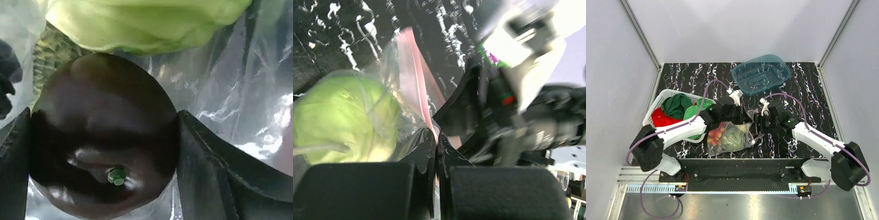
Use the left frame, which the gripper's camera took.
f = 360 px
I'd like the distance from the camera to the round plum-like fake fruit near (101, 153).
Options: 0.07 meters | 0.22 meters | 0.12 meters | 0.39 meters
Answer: 0.12 meters
